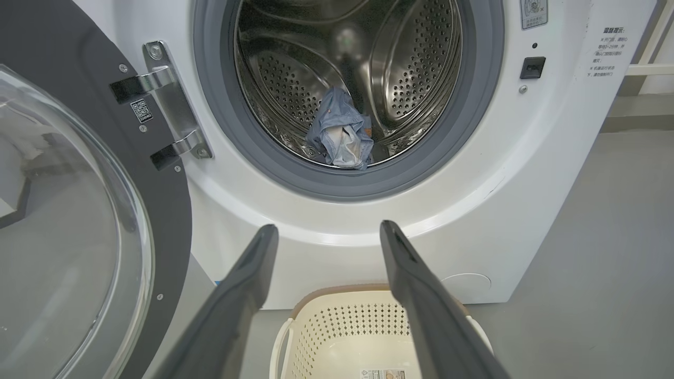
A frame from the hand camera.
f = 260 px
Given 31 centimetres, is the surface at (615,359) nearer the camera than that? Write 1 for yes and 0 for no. 0
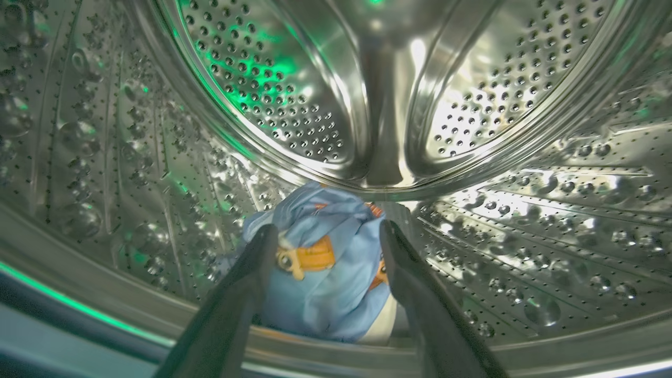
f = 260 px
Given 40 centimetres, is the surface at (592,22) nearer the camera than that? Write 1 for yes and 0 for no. 1
